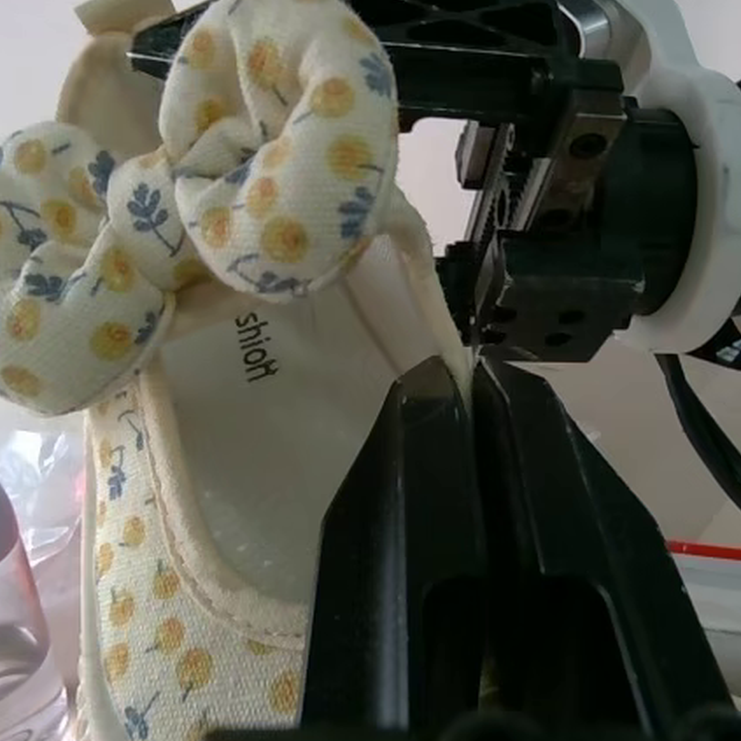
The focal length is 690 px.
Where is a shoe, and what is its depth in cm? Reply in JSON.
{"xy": [169, 263], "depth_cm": 10.1}
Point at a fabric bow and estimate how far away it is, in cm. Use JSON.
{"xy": [267, 188], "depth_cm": 7.3}
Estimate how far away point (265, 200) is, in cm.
7.3
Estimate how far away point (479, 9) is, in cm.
11.1
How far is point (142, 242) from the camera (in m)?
0.098
